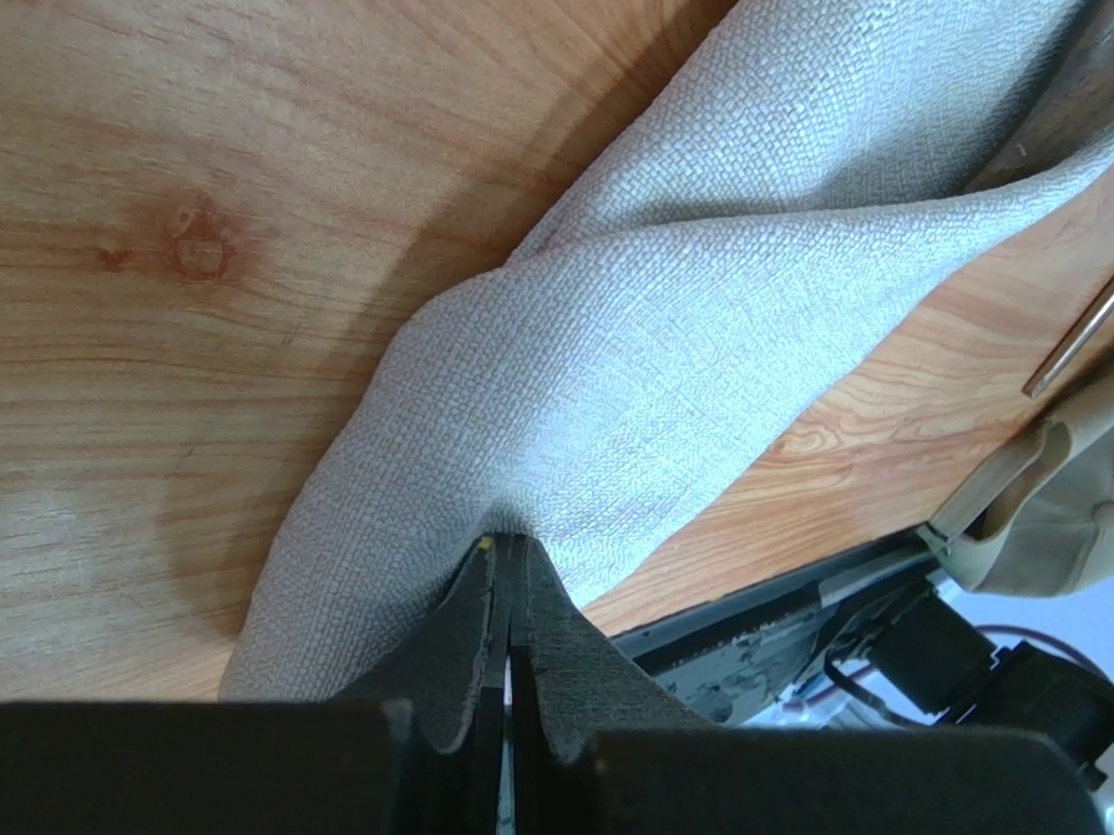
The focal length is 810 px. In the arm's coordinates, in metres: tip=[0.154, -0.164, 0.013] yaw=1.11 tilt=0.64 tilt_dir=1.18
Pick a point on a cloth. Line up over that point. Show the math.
Cloth: pixel (593, 381)
Spot straight below the gripper: (474, 513)
Error right in the image ~ 0.011 m
Error up in the image ~ 0.041 m
Image right, in the arm's axes = (cos(yaw), sin(yaw)) = (cos(1.11), sin(1.11)) = (0.445, 0.896)
Image up, in the arm's axes = (-sin(yaw), cos(yaw)) = (-0.896, 0.445)
Move = error right * image right + error up * image up = 0.011 * (0.445, 0.896) + 0.041 * (-0.896, 0.445) = (-0.032, 0.028) m
Target = tip + move = (0.154, -0.164) + (-0.032, 0.028) = (0.122, -0.136) m
Distance to move = sqrt((-0.032)**2 + 0.028**2) = 0.043 m
Lined up already (within 0.02 m)? 0.043 >= 0.02, so no
